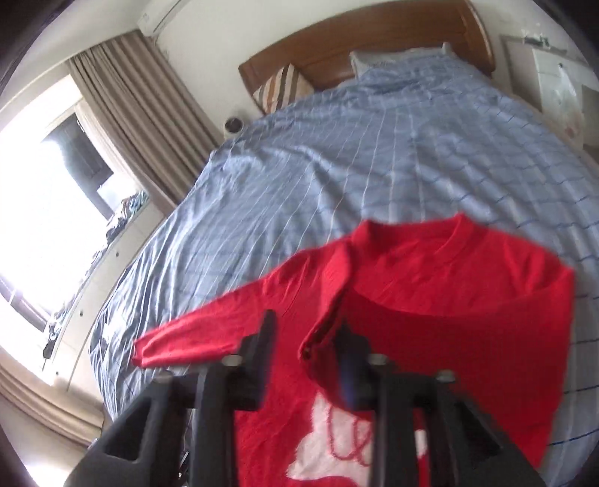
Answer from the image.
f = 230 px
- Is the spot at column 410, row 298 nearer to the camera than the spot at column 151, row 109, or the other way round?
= spot at column 410, row 298
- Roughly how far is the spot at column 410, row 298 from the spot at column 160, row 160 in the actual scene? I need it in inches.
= 83.7
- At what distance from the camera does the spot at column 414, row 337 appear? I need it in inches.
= 7.1
